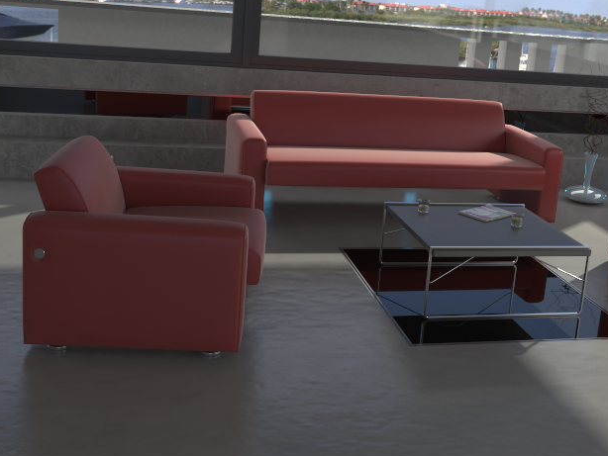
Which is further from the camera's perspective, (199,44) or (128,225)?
(199,44)

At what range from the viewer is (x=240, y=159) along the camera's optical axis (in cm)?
645

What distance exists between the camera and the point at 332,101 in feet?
23.9

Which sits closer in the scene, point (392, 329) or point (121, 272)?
point (121, 272)

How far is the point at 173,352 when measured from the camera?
4.46m

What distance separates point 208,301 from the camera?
4.30 m

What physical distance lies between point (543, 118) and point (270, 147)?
3.14 metres

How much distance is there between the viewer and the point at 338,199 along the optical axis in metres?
7.48

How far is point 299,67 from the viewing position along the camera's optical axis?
7999 millimetres

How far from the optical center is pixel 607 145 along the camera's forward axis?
8778 mm

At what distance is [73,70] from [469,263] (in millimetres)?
3796

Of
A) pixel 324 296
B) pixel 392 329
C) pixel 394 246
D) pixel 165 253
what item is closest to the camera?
pixel 165 253

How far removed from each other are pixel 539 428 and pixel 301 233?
2.90m

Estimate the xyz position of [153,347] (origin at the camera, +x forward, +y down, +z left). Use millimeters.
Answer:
(4373, 575, 721)

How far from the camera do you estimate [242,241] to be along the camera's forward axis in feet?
13.9

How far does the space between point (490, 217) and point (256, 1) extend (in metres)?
3.32

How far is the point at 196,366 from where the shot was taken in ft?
14.2

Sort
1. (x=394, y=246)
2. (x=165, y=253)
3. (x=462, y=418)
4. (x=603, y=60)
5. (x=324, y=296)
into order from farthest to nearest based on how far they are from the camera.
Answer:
(x=603, y=60) → (x=394, y=246) → (x=324, y=296) → (x=165, y=253) → (x=462, y=418)

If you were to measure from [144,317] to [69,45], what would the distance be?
158 inches

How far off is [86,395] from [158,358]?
47cm

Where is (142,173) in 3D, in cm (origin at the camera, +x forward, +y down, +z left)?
(515, -32, 93)

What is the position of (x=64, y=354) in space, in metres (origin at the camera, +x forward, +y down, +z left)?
(4.37, 0.60, 1.14)

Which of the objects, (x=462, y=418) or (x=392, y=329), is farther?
(x=392, y=329)
